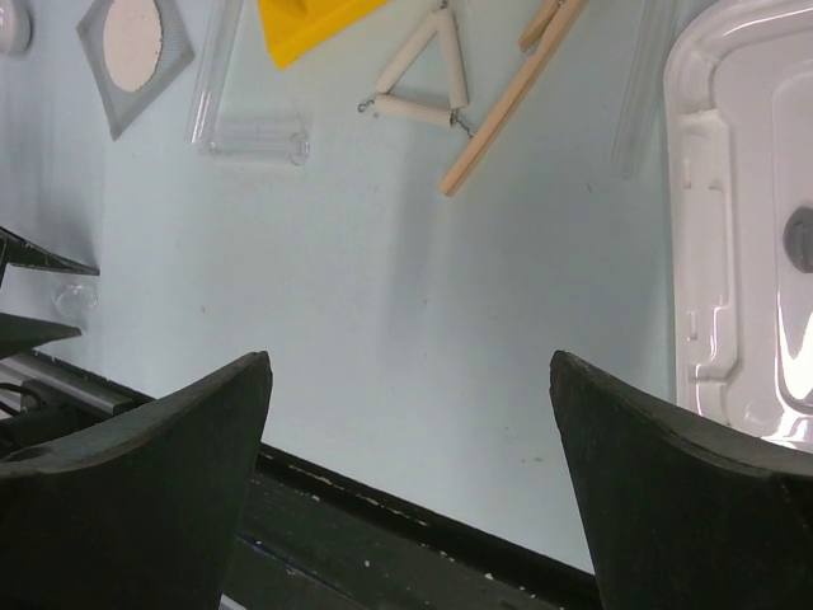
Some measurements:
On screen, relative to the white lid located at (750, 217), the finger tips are lower.
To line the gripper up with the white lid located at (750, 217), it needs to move 15.6 cm to the right.
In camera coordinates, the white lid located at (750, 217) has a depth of 22.5 cm.
